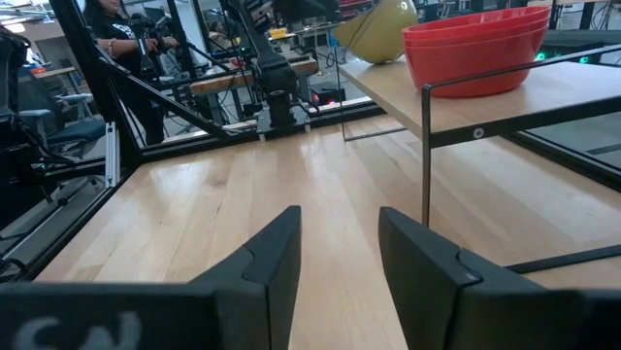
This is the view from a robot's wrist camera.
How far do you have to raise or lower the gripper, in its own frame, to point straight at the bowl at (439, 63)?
5.2 cm up.

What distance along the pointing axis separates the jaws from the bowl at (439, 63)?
18.5 cm forward.

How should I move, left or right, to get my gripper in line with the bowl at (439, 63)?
Right.

